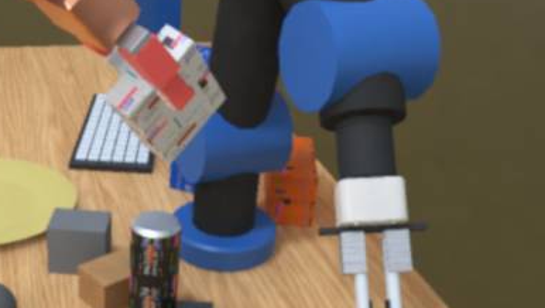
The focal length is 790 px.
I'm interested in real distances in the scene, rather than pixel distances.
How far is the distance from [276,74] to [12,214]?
42.1cm

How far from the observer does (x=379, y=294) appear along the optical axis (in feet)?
3.195

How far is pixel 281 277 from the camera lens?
98.4 cm

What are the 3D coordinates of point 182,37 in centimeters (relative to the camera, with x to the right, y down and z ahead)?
(-6.7, -8.6, 59.0)

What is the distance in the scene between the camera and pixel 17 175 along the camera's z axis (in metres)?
1.141

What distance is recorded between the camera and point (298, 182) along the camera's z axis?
108.0cm

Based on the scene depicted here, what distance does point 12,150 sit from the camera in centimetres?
123.8

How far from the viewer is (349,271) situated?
738mm

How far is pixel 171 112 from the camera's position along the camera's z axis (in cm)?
61.3

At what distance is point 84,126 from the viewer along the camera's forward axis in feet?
4.323

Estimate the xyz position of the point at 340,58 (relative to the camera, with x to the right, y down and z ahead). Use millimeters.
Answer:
(60, -85, 735)
